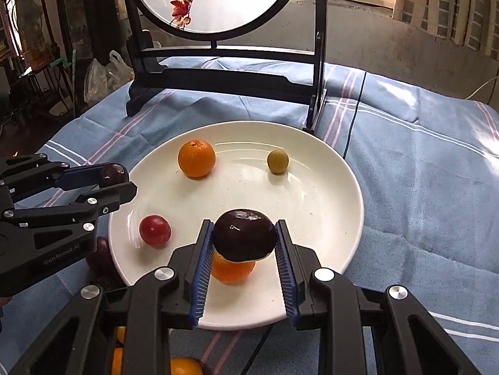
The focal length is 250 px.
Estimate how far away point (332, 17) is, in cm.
82.4
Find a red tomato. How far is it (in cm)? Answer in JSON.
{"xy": [154, 227], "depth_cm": 21.7}
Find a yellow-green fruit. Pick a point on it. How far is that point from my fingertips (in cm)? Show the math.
Where the fingertips would meet: pixel (247, 233), depth ≈ 12.9 cm
Yellow-green fruit: pixel (278, 157), depth ≈ 28.3 cm
Forward = object depth - fingertip depth = 28.3 - 12.9 = 15.4 cm
Right of the fingertips ≈ 3.7 cm
Down from the fingertips ≈ -4.4 cm
Total distance = √(forward² + right² + down²) = √(15.4² + 3.7² + (-4.4)²) = 16.4 cm
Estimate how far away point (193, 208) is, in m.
0.265
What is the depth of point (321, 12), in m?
0.268
